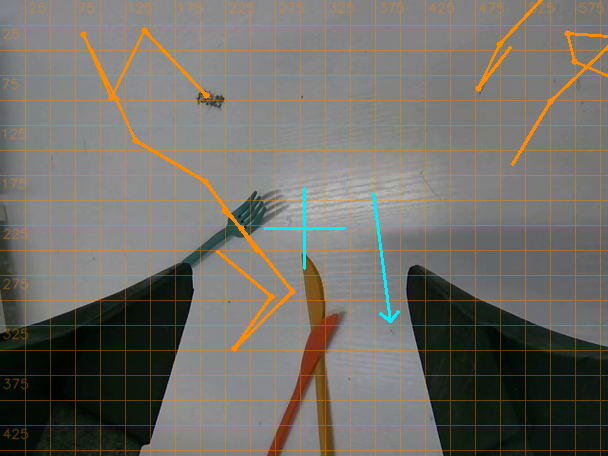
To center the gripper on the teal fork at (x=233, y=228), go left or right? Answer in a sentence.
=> Horizontally, the teal fork at (x=233, y=228) is offset from the gripper to the left.
